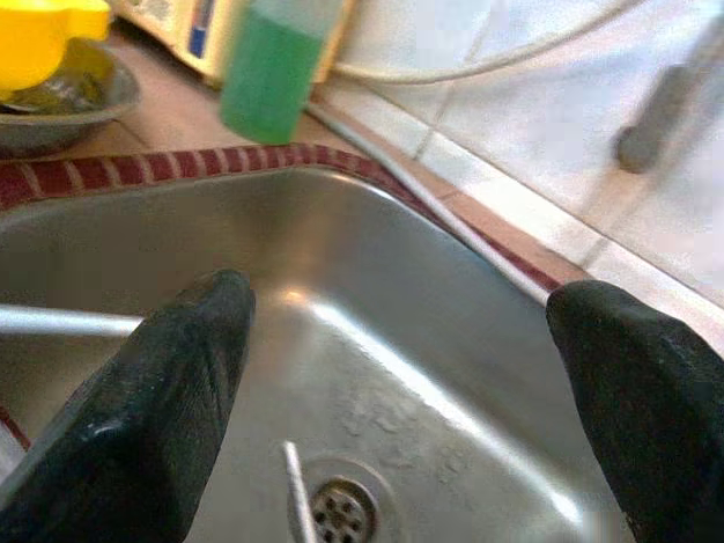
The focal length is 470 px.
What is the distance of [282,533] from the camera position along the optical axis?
0.29 metres

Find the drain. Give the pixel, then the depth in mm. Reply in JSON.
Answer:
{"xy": [339, 508], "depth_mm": 322}

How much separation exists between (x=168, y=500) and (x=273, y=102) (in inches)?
11.97

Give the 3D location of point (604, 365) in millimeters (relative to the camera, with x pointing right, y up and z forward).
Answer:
(42, -16, 81)

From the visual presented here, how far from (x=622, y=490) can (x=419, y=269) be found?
32.0cm

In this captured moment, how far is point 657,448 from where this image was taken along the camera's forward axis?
68 millimetres

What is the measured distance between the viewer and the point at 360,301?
42.5cm

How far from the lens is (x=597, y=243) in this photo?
40.2cm

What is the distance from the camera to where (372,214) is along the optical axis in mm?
395

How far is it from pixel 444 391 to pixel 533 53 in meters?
0.29

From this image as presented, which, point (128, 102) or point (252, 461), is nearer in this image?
point (128, 102)

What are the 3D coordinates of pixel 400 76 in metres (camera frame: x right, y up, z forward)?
(0.037, 0.186, 0.440)

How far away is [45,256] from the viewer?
0.724 ft

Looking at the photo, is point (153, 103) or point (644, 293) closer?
point (153, 103)

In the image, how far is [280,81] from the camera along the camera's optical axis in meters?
0.32

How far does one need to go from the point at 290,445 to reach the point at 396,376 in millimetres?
120

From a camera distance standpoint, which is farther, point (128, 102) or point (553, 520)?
point (553, 520)

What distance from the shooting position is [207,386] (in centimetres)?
7.3
